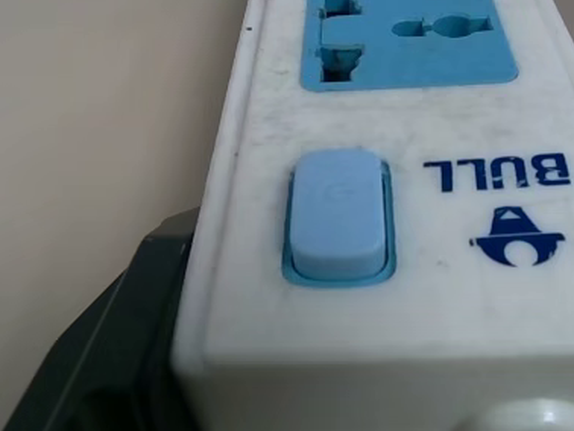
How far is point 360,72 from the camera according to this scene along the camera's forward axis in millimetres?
91

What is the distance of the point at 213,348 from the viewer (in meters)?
0.063

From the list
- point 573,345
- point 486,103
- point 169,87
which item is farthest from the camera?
point 169,87

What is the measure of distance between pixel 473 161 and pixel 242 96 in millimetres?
37

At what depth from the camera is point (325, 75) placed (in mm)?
98

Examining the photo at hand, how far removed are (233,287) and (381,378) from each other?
19mm

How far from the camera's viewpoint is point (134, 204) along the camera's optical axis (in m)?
0.143

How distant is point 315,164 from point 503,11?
0.051 m

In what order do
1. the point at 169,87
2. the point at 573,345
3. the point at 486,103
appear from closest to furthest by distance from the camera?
the point at 573,345 → the point at 486,103 → the point at 169,87

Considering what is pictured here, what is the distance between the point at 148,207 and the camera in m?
0.143

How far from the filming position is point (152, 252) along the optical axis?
0.080m

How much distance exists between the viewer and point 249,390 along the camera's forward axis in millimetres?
65

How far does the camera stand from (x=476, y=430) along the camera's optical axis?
6.7 centimetres

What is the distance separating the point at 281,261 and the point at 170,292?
0.56 inches

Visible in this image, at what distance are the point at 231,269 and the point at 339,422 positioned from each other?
0.021m

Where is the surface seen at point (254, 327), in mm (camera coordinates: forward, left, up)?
(64, 3, -12)

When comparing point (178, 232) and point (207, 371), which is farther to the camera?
point (178, 232)

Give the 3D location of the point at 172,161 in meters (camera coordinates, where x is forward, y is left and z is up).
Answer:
(0.152, 0.028, 0.014)

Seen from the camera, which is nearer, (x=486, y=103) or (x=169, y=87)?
(x=486, y=103)

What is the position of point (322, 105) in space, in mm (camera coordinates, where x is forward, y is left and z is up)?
(87, -5, 16)

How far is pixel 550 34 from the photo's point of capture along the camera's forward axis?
0.092 metres

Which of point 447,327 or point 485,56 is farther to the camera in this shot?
point 485,56
